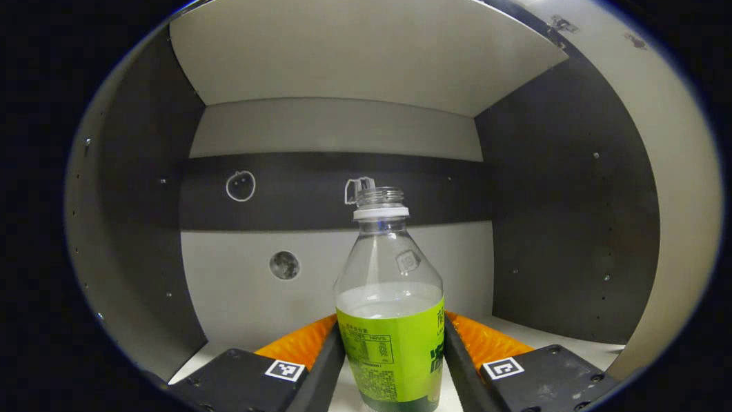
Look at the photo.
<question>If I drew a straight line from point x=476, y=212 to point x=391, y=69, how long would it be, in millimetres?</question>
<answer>Around 285 mm.</answer>
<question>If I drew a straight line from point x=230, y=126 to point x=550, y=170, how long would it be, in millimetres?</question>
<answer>Around 469 mm.</answer>
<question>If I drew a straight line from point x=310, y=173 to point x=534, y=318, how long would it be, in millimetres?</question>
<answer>Around 416 mm.</answer>
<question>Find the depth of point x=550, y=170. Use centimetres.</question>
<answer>I'd say 22.1 cm.</answer>
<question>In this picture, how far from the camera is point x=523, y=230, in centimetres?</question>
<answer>27.5 cm from the camera.</answer>
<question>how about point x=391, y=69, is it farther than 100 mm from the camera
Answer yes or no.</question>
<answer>Yes</answer>
